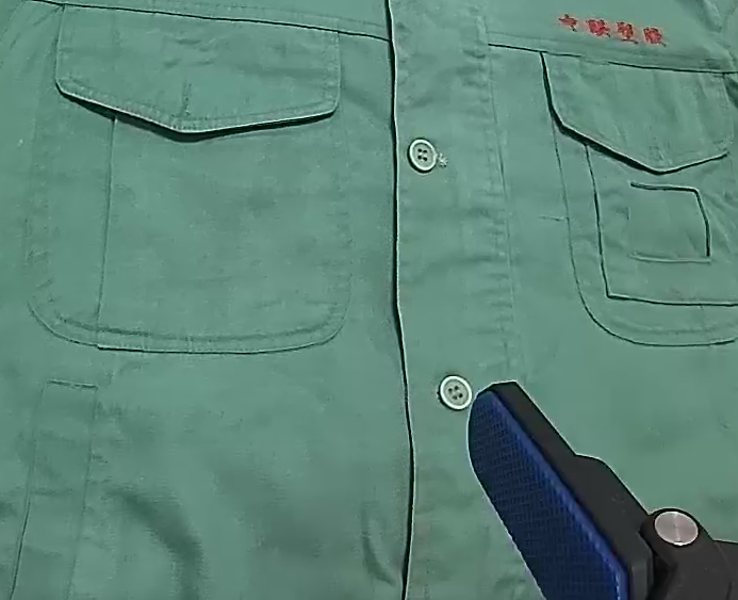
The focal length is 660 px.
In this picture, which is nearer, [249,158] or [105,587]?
[105,587]

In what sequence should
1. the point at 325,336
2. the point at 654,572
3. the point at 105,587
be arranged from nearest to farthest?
the point at 654,572 → the point at 105,587 → the point at 325,336

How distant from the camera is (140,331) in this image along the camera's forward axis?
24.8 cm

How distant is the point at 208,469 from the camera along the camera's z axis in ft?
0.782

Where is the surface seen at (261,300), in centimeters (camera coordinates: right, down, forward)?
(-4.4, 0.0, 26.5)

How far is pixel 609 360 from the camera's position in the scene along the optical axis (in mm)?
301

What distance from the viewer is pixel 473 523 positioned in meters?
0.256

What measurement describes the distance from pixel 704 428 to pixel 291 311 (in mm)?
217

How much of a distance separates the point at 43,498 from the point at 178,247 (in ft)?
0.383

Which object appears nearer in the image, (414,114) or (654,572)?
(654,572)

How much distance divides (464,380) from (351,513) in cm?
7.2

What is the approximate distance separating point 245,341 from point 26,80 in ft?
0.513

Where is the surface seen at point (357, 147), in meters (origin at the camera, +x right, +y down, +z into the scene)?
(-0.004, -0.069, 0.294)

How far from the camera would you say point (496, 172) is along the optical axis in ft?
1.015

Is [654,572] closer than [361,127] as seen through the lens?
Yes

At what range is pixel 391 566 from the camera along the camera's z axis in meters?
0.245

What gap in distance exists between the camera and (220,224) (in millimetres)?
269

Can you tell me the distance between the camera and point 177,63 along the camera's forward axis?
276 mm

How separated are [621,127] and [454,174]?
113 millimetres

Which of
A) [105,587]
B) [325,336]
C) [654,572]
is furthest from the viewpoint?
[325,336]

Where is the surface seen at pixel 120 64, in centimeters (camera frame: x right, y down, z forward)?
(-11.1, -10.7, 26.9)

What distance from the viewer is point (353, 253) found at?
281mm

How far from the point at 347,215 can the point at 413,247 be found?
32 mm
